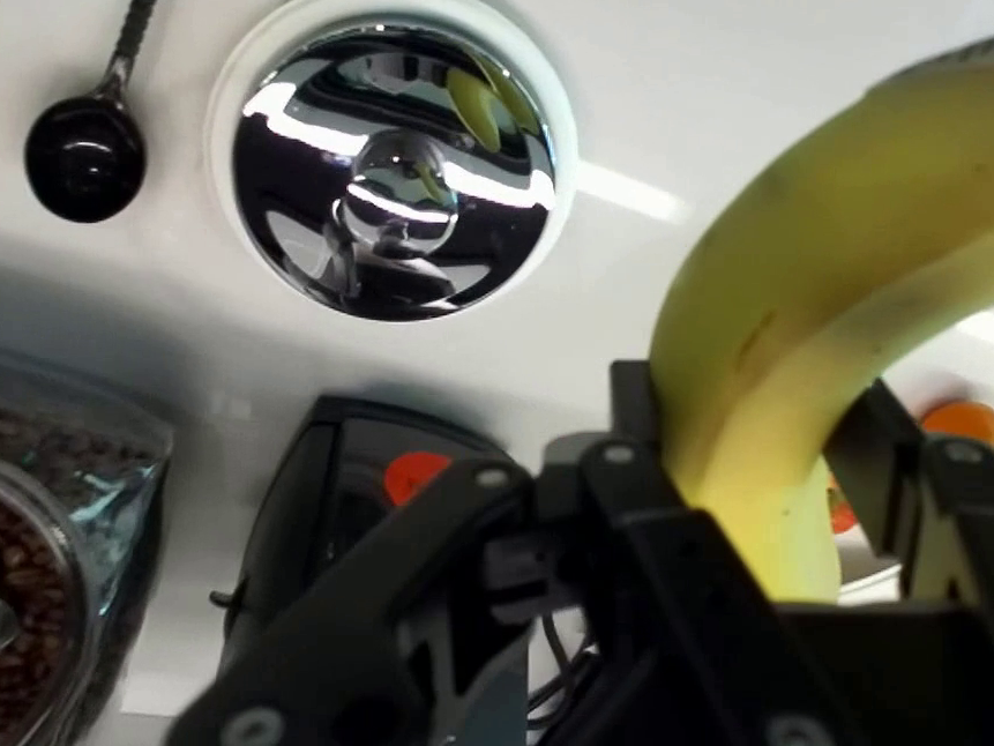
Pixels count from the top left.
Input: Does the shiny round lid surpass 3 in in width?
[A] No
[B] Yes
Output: B
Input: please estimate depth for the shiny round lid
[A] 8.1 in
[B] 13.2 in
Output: B
